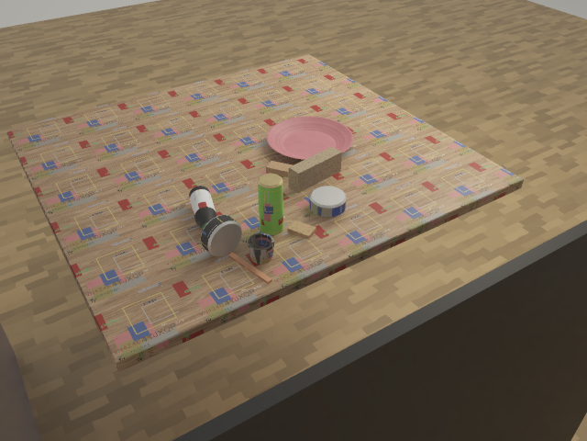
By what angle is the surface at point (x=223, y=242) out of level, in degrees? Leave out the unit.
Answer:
90
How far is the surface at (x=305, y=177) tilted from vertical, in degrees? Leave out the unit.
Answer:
0
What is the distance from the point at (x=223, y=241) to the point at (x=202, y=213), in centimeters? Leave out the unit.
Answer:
11
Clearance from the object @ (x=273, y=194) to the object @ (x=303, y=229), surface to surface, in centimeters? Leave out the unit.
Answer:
1
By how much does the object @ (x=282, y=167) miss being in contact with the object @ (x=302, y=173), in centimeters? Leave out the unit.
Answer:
3
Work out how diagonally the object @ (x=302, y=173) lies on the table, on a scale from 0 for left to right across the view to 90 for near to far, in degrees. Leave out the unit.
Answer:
42
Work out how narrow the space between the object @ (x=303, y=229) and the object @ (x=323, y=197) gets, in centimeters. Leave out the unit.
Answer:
5
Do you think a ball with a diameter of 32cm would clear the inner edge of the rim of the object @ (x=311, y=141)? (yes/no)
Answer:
No
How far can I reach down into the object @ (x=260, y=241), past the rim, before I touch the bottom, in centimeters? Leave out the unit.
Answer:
4
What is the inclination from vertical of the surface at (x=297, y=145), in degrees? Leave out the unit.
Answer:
90
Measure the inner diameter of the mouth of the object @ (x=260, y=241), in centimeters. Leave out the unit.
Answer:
5
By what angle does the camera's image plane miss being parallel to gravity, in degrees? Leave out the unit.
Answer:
38
